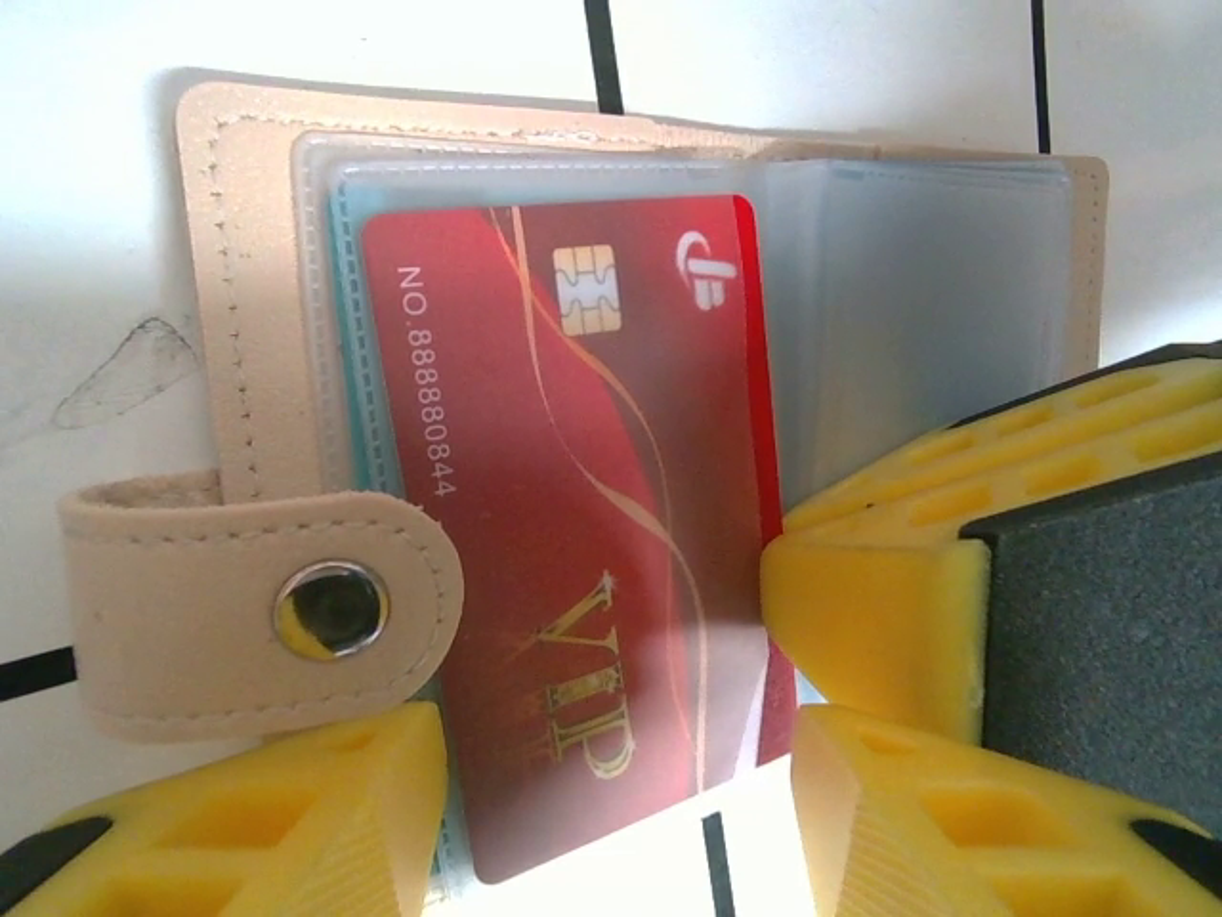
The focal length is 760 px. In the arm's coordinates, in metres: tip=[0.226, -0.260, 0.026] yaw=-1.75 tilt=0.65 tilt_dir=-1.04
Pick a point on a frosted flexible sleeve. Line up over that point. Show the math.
Frosted flexible sleeve: pixel (917, 289)
Going straight down, the gripper lands at: (587, 715)
Error right in the image ≈ 0.059 m
Error up in the image ≈ 0.061 m
Image right, in the arm's axes = (cos(yaw), sin(yaw)) = (cos(-1.75), sin(-1.75)) = (-0.178, -0.984)
Image up, in the arm's axes = (-sin(yaw), cos(yaw)) = (0.984, -0.178)
Move = error right × image right + error up × image up = 0.059 × (-0.178, -0.984) + 0.061 × (0.984, -0.178) = (0.050, -0.069) m
New position = tip + move = (0.226, -0.260) + (0.050, -0.069) = (0.276, -0.329) m
Distance to move = √(0.050² + (-0.069)²) = 0.085 m
Lined up before moving (within 0.02 m)? 0.085 ≥ 0.02, so no
